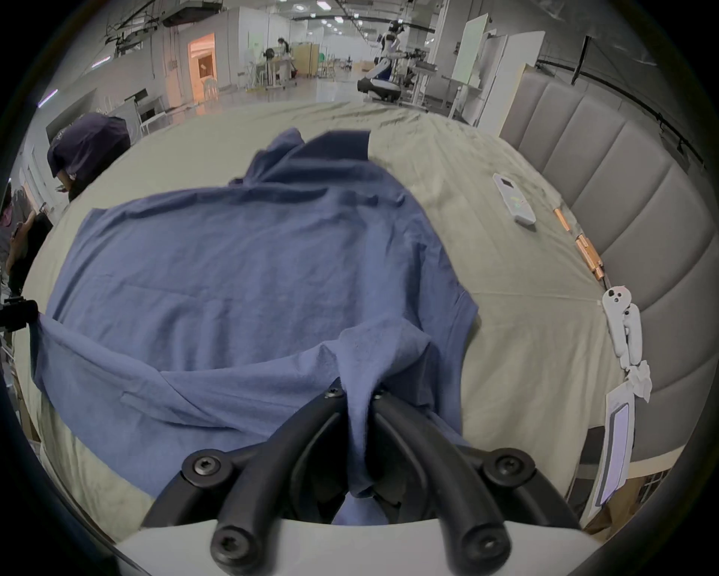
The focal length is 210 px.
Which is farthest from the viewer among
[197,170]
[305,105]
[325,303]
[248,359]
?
[305,105]

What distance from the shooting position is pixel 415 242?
0.201 meters

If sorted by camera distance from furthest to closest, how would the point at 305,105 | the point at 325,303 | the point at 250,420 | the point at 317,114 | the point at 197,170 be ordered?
the point at 305,105, the point at 317,114, the point at 197,170, the point at 325,303, the point at 250,420

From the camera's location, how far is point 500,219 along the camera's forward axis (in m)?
0.259

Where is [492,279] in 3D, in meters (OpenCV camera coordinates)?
(0.140, -0.009, 0.197)

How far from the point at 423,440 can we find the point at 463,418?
10.2 cm

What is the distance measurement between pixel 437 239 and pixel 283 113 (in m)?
0.563

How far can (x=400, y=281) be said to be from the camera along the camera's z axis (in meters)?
0.172

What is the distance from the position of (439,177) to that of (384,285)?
235 mm

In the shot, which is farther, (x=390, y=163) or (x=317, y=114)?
(x=317, y=114)

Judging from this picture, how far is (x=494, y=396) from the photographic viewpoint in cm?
13.6

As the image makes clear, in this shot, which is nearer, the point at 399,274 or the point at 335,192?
the point at 399,274

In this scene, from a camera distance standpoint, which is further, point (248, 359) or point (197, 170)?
point (197, 170)

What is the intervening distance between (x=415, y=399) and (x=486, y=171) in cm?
44.2

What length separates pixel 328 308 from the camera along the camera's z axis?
16.2 cm

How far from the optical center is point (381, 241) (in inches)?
7.99

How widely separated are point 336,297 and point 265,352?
0.225ft

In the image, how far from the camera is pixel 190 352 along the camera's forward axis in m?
0.127

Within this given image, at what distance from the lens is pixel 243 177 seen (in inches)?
8.84

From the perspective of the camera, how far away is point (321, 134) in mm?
220

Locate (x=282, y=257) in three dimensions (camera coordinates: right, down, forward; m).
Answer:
(-0.069, -0.028, 0.181)

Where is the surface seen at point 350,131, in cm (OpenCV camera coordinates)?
(-1.3, -20.9, 23.3)

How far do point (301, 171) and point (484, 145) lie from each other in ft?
1.884
